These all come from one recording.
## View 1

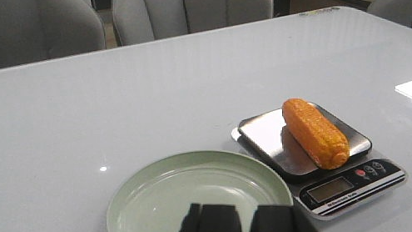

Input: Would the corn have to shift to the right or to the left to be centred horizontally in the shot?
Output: left
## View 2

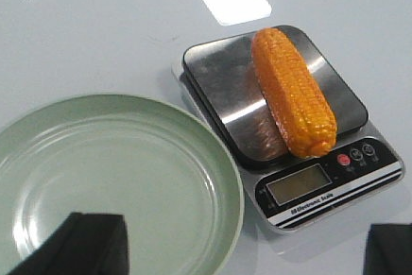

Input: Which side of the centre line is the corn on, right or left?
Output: right
